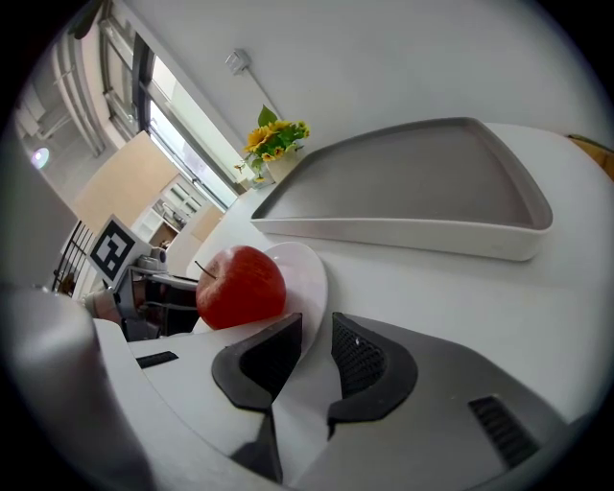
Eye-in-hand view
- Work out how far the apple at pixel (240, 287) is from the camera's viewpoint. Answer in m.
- 0.102 m
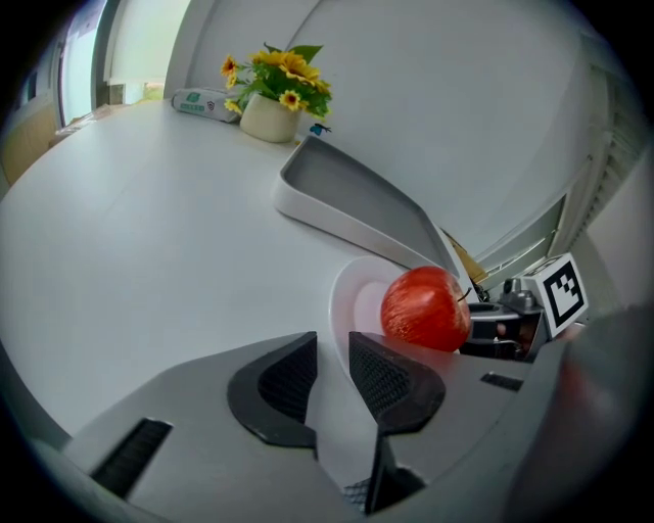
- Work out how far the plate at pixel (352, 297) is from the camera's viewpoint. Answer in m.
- 0.142 m
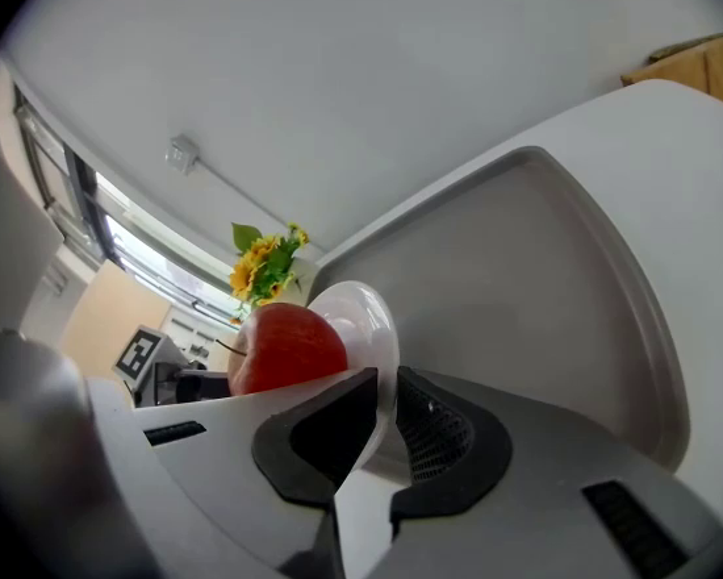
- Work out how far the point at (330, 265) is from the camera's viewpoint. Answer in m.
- 0.360 m
